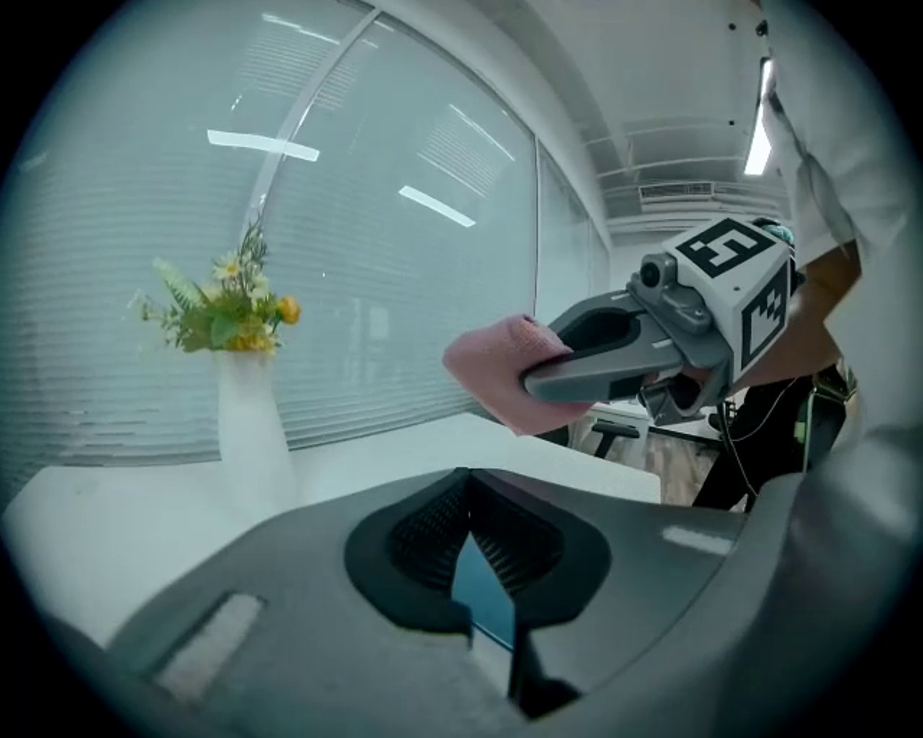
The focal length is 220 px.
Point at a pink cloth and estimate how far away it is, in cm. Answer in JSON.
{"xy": [488, 359], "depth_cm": 14.1}
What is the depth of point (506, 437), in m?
0.598
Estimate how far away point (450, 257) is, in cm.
66.0
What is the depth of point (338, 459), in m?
0.412
